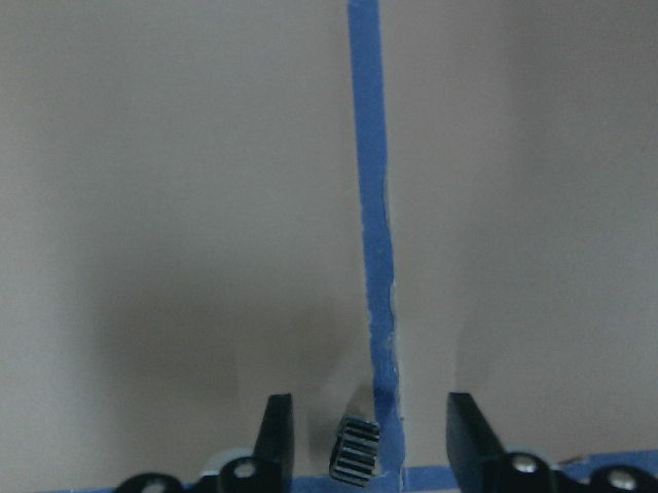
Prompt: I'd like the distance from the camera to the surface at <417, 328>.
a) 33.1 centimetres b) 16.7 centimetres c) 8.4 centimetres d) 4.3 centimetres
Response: b

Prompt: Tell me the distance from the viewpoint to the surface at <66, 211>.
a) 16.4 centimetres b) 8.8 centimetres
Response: a

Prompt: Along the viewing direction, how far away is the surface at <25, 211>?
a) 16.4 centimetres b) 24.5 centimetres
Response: a

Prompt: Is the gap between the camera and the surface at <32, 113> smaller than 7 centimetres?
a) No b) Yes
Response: a

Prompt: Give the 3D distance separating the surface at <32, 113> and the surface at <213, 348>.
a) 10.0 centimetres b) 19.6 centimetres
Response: a

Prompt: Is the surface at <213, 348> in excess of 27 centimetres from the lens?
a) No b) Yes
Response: a

